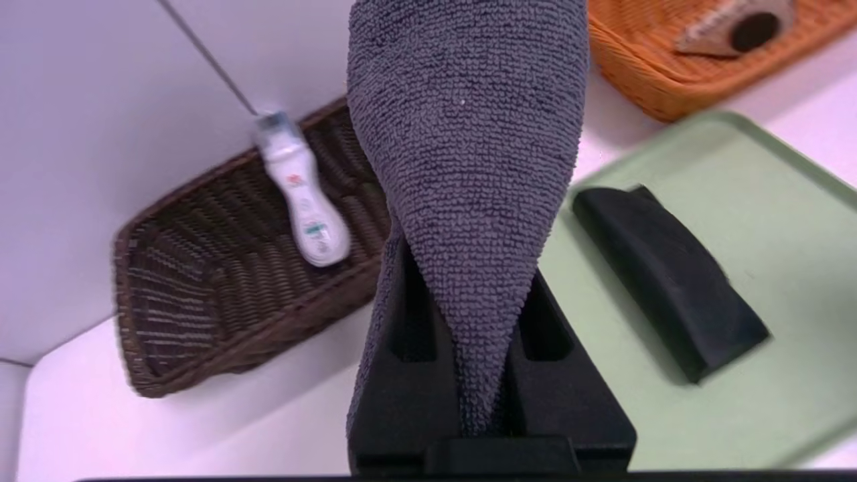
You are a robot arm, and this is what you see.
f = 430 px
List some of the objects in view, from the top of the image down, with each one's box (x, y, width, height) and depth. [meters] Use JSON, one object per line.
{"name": "orange wicker basket", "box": [589, 0, 268, 121], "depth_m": 0.494}
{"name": "beige object", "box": [676, 0, 119, 57], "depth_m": 0.419}
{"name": "dark brown wicker basket", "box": [114, 100, 276, 298], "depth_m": 0.485}
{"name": "green tray", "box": [540, 112, 317, 358], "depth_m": 0.357}
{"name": "white handheld device", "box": [257, 112, 93, 155], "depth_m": 0.408}

